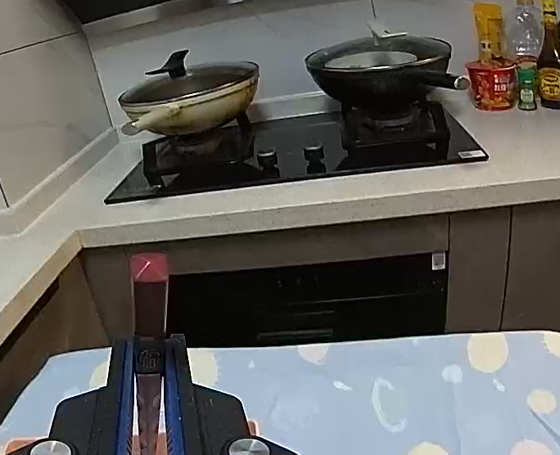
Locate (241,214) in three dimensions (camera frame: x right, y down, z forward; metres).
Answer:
(-0.065, -0.021, 0.855)

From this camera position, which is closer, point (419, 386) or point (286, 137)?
point (419, 386)

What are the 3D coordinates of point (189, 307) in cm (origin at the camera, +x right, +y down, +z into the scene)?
(-17.3, 15.5, 96.8)

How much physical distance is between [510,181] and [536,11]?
62.0 centimetres

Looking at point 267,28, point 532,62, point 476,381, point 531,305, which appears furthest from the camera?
point 267,28

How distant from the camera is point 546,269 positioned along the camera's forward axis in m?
0.868

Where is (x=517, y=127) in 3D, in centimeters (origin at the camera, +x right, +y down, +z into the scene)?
(53.7, -21.3, 102.7)

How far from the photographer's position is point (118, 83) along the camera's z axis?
1.358m

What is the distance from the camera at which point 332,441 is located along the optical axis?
18.56 inches

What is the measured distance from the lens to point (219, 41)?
1290 millimetres

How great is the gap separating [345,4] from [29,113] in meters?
0.826

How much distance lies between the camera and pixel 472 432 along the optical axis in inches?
17.77

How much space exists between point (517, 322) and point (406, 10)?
0.801 m

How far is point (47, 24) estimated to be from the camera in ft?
3.560

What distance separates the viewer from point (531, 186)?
78.9 centimetres

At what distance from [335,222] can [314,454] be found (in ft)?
1.477

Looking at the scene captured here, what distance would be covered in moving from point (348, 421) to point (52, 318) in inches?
21.81

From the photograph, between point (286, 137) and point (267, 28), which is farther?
point (267, 28)

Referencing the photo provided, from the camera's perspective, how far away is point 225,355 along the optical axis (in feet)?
1.878

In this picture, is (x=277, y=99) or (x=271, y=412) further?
(x=277, y=99)

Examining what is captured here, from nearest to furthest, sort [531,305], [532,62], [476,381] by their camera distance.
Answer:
[476,381]
[531,305]
[532,62]

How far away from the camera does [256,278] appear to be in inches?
36.42

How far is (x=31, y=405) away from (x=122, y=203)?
1.678 ft
